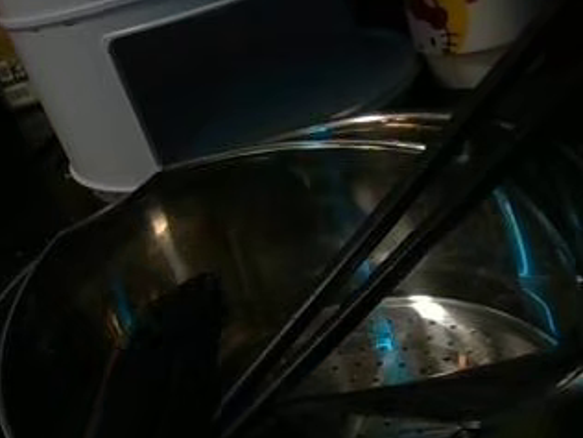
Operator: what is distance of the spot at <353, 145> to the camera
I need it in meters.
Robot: About 0.206 meters
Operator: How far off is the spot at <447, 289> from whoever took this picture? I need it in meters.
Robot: About 0.196 meters
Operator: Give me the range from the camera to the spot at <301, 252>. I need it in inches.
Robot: About 8.4 inches
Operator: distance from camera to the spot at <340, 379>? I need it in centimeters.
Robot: About 19.1 centimeters
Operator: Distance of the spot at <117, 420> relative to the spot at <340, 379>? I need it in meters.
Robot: About 0.120 meters
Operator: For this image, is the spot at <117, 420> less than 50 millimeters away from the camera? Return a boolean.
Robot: False
